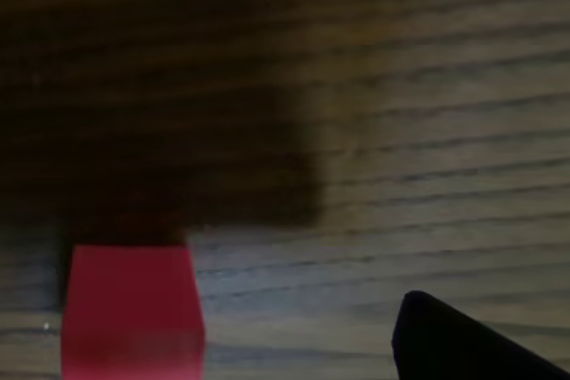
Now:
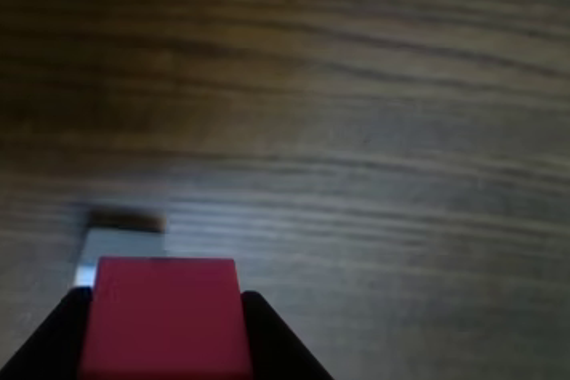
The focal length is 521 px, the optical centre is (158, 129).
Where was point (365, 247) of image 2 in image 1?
out of view
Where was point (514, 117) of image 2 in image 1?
out of view
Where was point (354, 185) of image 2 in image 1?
out of view
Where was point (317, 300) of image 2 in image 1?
out of view
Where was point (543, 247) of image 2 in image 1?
out of view
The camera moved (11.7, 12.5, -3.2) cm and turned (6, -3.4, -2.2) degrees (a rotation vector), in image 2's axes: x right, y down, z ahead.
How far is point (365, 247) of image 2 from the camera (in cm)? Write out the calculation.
Match in image 1: out of view, so can't triangulate
Depth ~ 17.3 cm
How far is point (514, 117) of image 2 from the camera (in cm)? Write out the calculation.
Match in image 1: out of view, so can't triangulate
Depth ~ 16.3 cm
